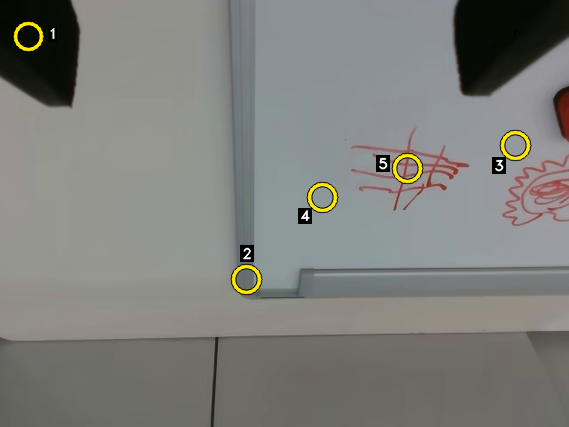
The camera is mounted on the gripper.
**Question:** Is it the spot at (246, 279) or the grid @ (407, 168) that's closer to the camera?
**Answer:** grid @ (407, 168)

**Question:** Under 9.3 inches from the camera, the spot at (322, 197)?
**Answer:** no

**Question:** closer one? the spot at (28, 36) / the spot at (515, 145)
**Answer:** spot at (28, 36)

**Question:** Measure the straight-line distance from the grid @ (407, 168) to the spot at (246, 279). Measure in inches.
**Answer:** 8.7

